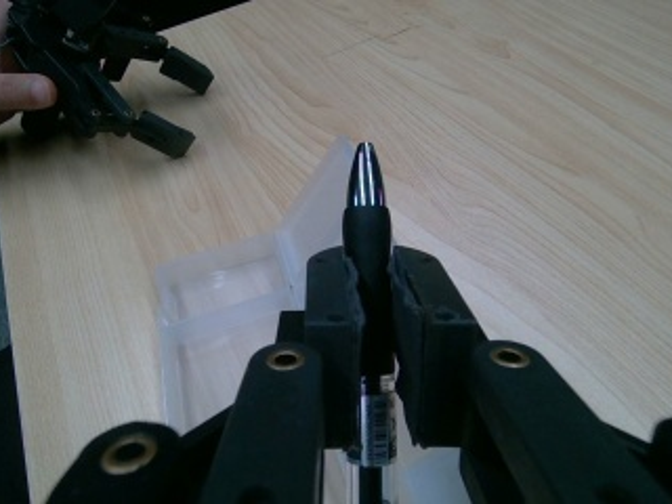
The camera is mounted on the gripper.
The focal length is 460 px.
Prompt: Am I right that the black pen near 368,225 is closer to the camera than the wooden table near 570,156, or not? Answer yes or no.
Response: Yes

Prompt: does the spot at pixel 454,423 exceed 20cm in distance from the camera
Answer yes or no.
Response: No

